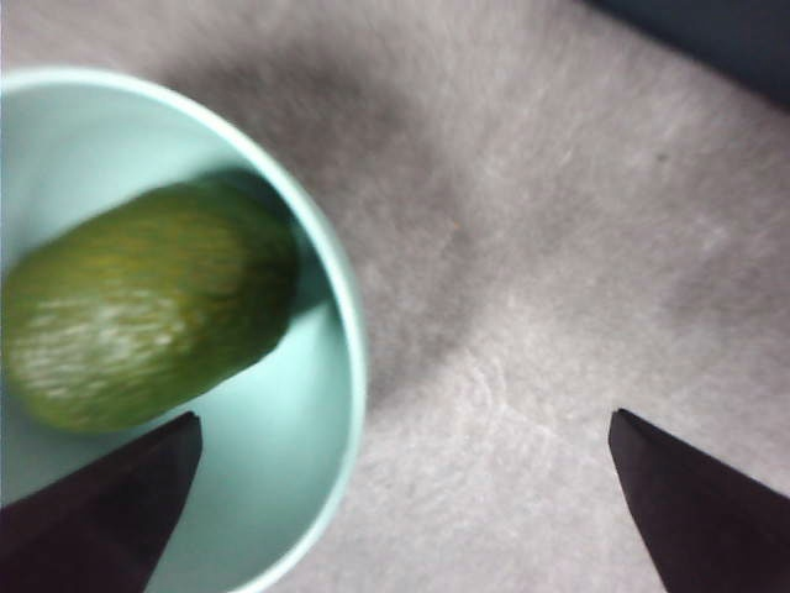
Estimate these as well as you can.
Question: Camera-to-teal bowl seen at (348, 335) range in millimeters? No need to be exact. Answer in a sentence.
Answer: The distance between the camera and the teal bowl comes out to 112 mm.

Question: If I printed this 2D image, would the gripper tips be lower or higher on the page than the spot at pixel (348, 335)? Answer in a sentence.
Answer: The gripper tips are lower in the 2D image.

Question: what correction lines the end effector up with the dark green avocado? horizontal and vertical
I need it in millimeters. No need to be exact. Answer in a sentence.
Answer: Lining up the fingers on the dark green avocado means moving them 56 mm left and 23 mm up.

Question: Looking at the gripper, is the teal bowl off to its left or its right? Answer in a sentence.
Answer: From the hand's current position, the teal bowl is to the left.

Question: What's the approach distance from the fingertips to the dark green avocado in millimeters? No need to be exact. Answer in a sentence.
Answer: Measured along the approach axis, the fingertips are short of the dark green avocado by 7 mm.

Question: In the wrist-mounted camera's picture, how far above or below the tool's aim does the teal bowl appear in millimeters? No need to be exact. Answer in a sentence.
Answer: The up/down offset of the teal bowl from the tool axis, in the end effector's frame, is 24 mm up.

